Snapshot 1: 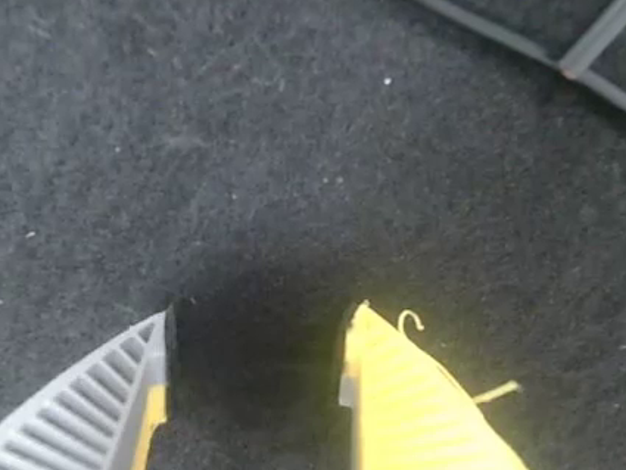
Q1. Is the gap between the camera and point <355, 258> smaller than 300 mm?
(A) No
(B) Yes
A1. B

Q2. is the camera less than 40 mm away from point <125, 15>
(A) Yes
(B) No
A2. B

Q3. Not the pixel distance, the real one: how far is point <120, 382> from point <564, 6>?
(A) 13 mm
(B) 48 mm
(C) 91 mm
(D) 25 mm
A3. C

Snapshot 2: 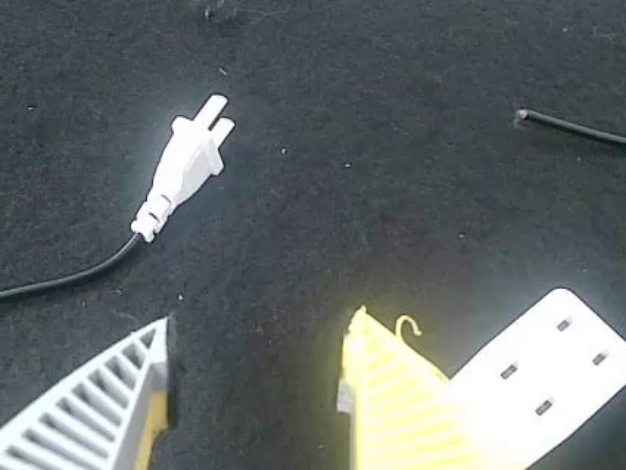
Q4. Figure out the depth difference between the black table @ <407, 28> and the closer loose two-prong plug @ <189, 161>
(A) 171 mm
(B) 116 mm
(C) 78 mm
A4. C

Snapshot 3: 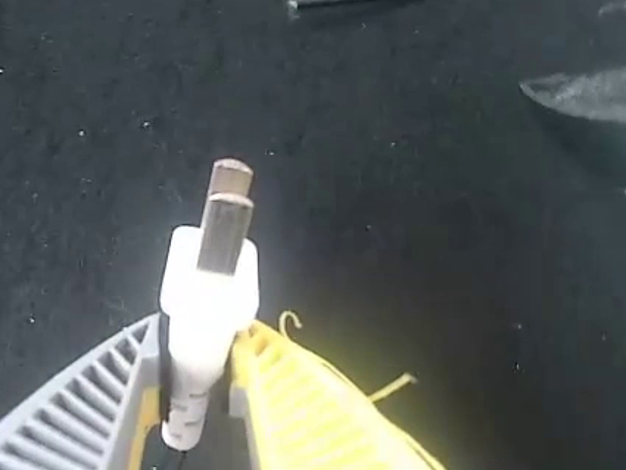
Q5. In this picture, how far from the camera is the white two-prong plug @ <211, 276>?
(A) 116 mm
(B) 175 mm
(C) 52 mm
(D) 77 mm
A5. A

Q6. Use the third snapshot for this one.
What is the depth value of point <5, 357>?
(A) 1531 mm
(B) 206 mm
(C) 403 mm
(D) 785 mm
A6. B

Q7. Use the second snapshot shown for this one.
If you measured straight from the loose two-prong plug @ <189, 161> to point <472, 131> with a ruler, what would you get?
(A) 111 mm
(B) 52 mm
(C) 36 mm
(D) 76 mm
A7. A

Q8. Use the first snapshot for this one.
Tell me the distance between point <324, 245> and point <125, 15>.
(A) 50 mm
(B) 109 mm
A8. A

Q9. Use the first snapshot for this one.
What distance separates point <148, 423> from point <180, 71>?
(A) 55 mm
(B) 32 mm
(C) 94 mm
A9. A

